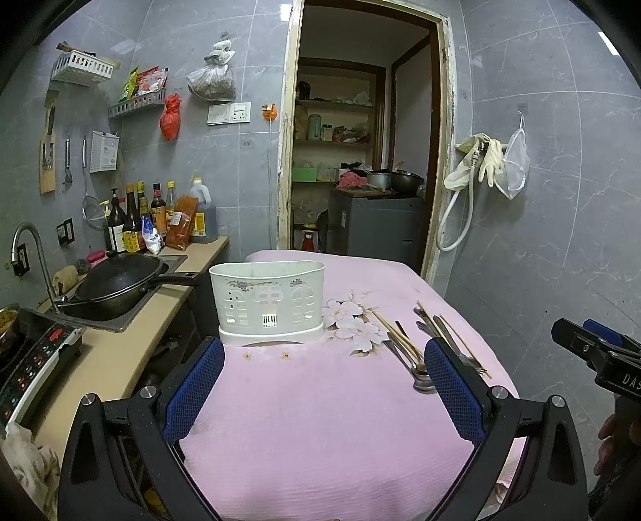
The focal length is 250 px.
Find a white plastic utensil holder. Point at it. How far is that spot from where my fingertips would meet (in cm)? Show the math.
Where the fingertips would meet: pixel (321, 334), depth ≈ 13.1 cm
White plastic utensil holder: pixel (267, 307), depth ≈ 37.4 cm
Ahead = object depth - fingertip depth = 37.4 - 13.1 = 24.3 cm
Right of the fingertips ≈ -8.4 cm
Down from the fingertips ≈ 2.2 cm
Straight-line distance = sqrt(ahead^2 + right^2 + down^2) = sqrt(24.3^2 + (-8.4)^2 + 2.2^2) = 25.8 cm
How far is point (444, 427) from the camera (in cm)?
24.3
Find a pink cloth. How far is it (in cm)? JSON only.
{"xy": [321, 421], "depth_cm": 26.5}
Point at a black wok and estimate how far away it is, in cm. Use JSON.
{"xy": [118, 281], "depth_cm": 47.7}
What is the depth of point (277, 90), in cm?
75.7
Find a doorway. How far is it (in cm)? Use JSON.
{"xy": [361, 160], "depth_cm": 217.8}
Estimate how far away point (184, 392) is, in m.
0.068
